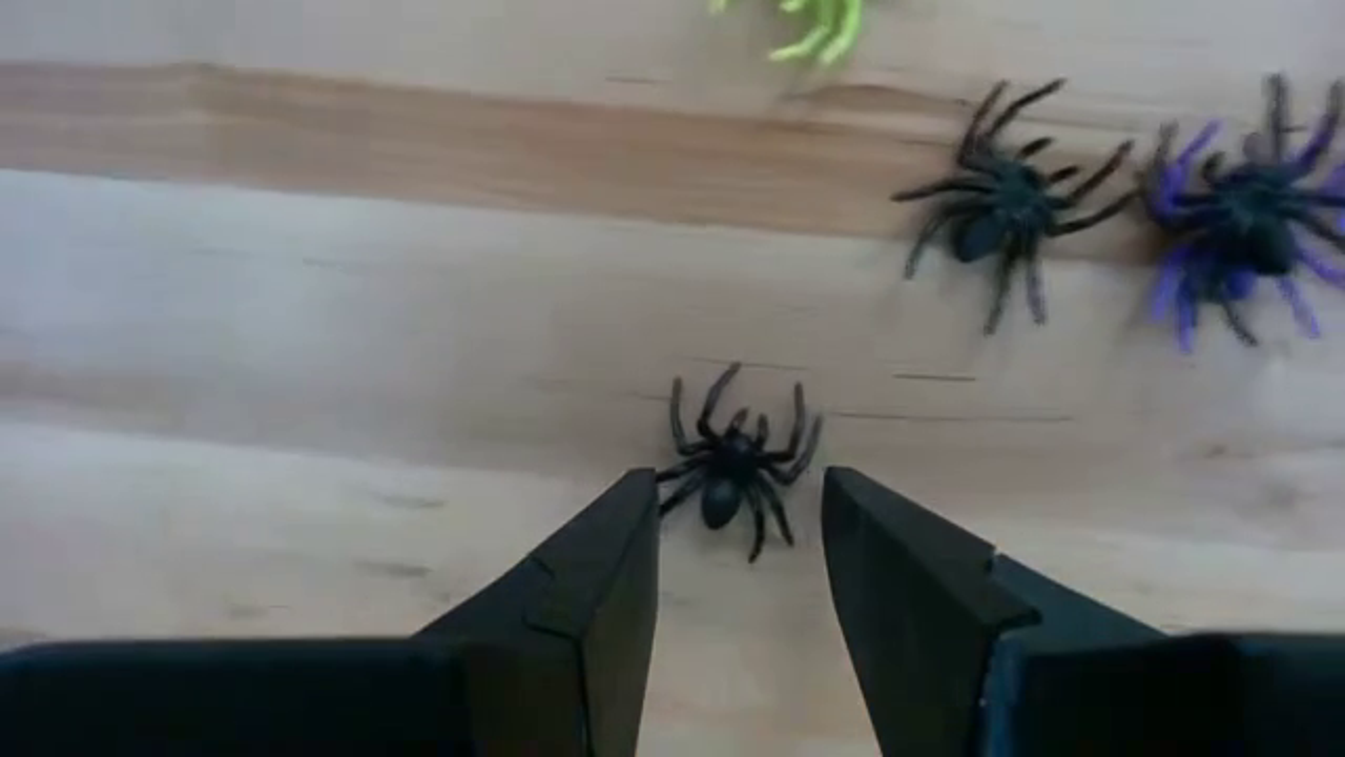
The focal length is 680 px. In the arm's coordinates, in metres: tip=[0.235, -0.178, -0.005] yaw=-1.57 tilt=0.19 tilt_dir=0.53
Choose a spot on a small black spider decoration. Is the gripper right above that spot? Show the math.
Small black spider decoration: at (726, 469)
Where the gripper would land: (751, 484)
Error right in the image: about -0.004 m
Error up in the image: about 0.003 m
Image right, in the arm's axes = (cos(yaw), sin(yaw)) = (cos(-1.57), sin(-1.57)) = (0.001, -1.000)
Image up, in the arm's axes = (-sin(yaw), cos(yaw)) = (1.000, 0.001)
Move = error right * image right + error up * image up = -0.004 * (0.001, -1.000) + 0.003 * (1.000, 0.001) = (0.003, 0.004) m
Target = tip + move = (0.235, -0.178) + (0.003, 0.004) = (0.238, -0.174) m
Distance to move = sqrt(0.003^2 + 0.004^2) = 0.005 m
Lined up (within 0.02 m)? 0.005 < 0.02, so yes
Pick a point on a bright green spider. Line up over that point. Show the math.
Bright green spider: at (829, 41)
Where the gripper would land: (751, 484)
Error right in the image: about 0.010 m
Error up in the image: about 0.069 m
Image right, in the arm's axes = (cos(yaw), sin(yaw)) = (cos(-1.57), sin(-1.57)) = (0.001, -1.000)
Image up, in the arm's axes = (-sin(yaw), cos(yaw)) = (1.000, 0.001)
Move = error right * image right + error up * image up = 0.010 * (0.001, -1.000) + 0.069 * (1.000, 0.001) = (0.069, -0.010) m
Target = tip + move = (0.235, -0.178) + (0.069, -0.010) = (0.304, -0.188) m
Distance to move = sqrt(0.069^2 + (-0.010)^2) = 0.070 m
Already lined up (within 0.02 m)? 0.070 >= 0.02, so no
